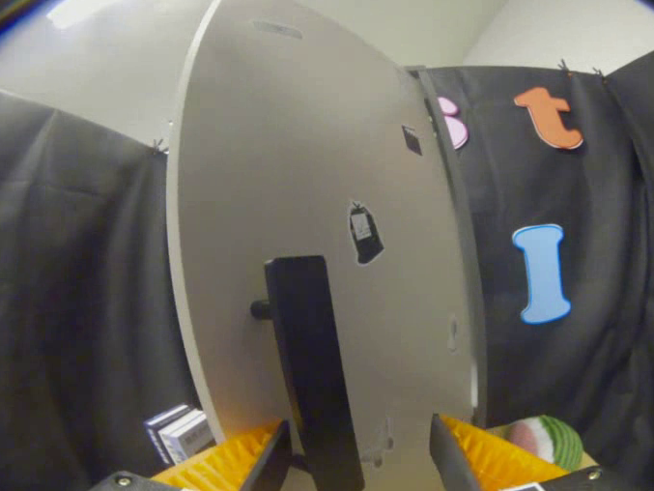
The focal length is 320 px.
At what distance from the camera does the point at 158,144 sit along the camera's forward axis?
114.4 cm

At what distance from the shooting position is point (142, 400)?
28.71 inches

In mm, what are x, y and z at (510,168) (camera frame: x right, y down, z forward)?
(509, -277, 780)

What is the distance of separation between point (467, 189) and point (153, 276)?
1.012 metres

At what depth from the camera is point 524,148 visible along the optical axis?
76.4cm

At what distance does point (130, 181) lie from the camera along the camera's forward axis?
0.970 metres

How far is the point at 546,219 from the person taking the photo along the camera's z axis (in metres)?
0.738

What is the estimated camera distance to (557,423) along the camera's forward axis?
1.523ft

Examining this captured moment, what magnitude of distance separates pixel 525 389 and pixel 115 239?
4.579 feet

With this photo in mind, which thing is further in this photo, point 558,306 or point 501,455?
point 558,306

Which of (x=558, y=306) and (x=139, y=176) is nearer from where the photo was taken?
(x=558, y=306)

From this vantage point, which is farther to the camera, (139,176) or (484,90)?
(139,176)

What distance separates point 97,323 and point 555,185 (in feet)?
4.550

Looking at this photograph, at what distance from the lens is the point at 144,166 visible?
1044mm

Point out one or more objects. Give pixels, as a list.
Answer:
- small dark tag [365, 233]
- long black bar handle [312, 373]
- shoe cabinet door [277, 160]

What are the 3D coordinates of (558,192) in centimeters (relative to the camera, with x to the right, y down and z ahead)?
(64.5, -20.8, 72.2)

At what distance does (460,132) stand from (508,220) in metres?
0.335

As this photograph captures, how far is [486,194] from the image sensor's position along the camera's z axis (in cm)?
80.6
